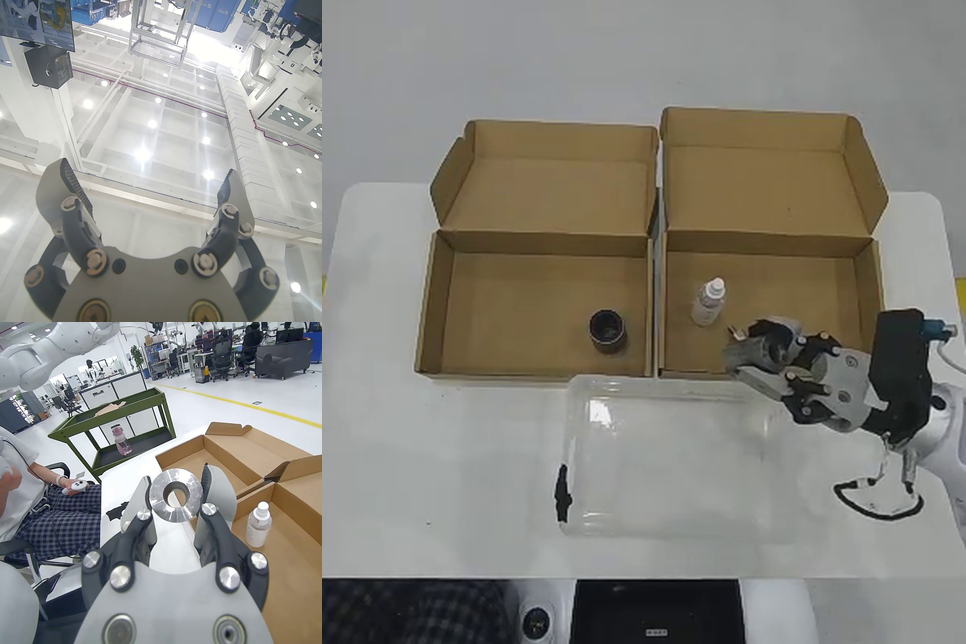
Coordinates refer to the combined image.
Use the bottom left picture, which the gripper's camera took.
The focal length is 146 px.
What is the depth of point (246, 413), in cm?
219.1
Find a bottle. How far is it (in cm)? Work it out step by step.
Location: (258, 524)
Opposite edges: (247, 522), (271, 526)
Size in pixels = √((271 - 247)² + (526 - 522)²) = 24 px
Real size ≈ 4.0 cm
Depth = focal length × real size / size in pixels = 146 × 4.0 / 24 = 24.3 cm
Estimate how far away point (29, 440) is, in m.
3.92
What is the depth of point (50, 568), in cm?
73.1
